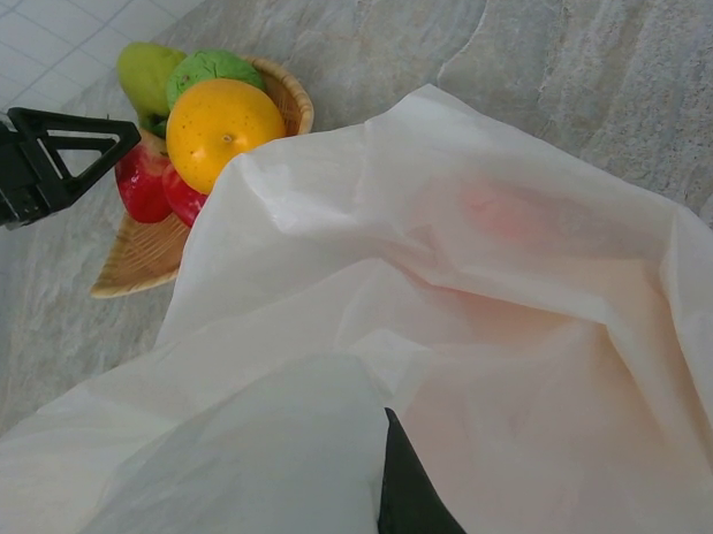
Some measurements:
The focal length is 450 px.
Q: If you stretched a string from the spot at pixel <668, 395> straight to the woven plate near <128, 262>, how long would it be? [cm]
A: 37.6 cm
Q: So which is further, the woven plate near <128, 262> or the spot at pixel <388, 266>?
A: the woven plate near <128, 262>
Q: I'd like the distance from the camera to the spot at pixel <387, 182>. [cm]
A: 21.7 cm
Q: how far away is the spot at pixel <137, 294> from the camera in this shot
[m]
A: 0.447 m
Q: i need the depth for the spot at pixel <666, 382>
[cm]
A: 17.3 cm
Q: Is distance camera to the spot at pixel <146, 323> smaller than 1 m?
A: yes
